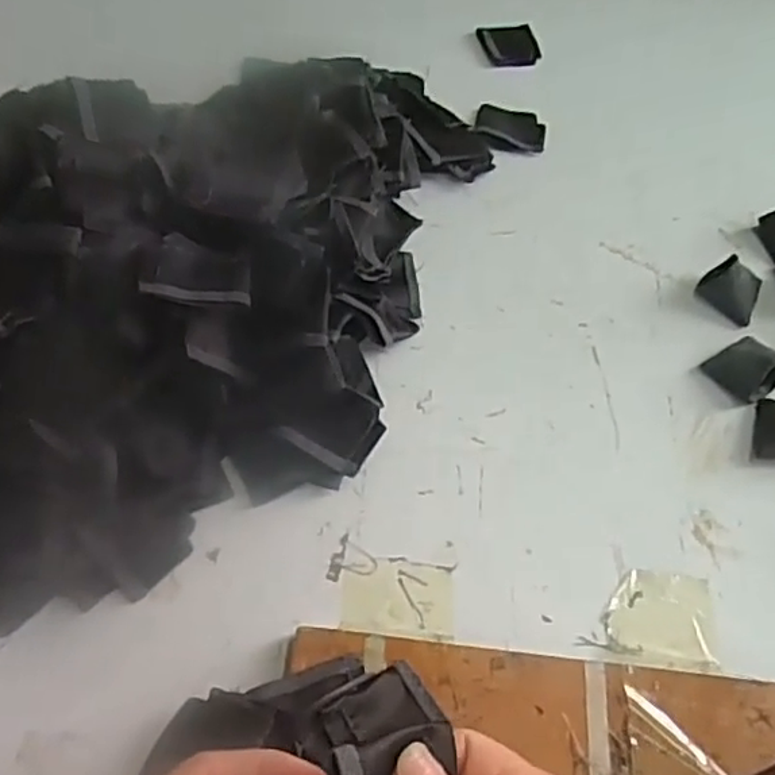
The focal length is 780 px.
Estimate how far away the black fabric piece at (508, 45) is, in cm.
67.1
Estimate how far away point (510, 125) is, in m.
0.607
